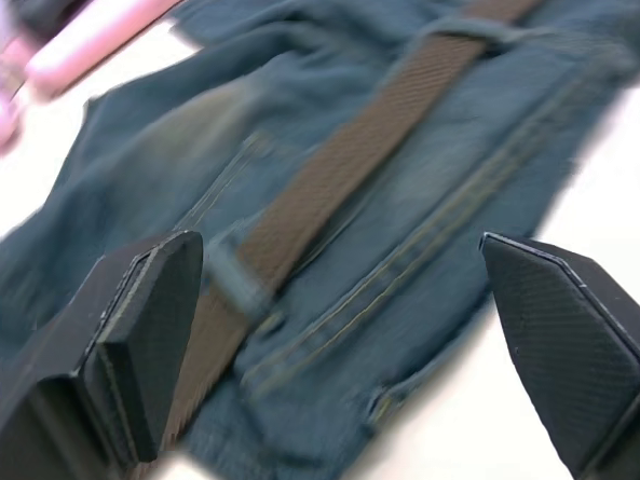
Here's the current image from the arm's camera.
What's the distance to point 624,80 from the camera position? In mm, please. Answer in a sentence.
Answer: Along the camera's viewing axis, point 624,80 is 204 mm out.
Answer this for the image: point 298,8 closer to the camera than point 193,112? Return a boolean.
Answer: false
Determine the distance from point 193,112 to point 624,80. In mm, please. Answer in a sentence.
Answer: In the real scene, point 193,112 and point 624,80 are separated by 237 mm, point to point.
